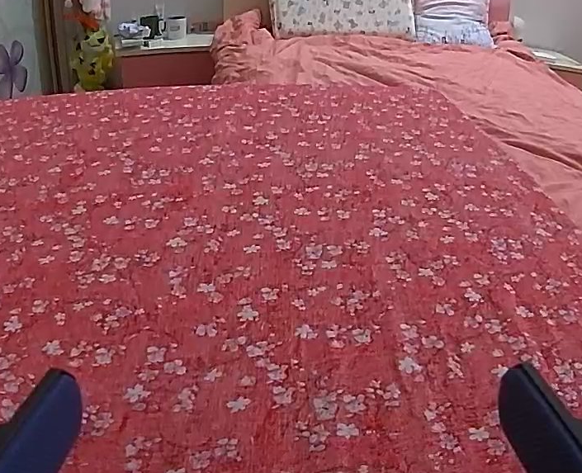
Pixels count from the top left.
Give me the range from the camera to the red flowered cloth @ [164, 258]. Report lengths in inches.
13
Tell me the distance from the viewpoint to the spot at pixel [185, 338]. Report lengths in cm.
27
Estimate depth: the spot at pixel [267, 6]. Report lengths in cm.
220
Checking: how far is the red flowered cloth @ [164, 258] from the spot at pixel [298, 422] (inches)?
6
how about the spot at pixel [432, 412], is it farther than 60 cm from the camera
no
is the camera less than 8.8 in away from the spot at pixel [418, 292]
no
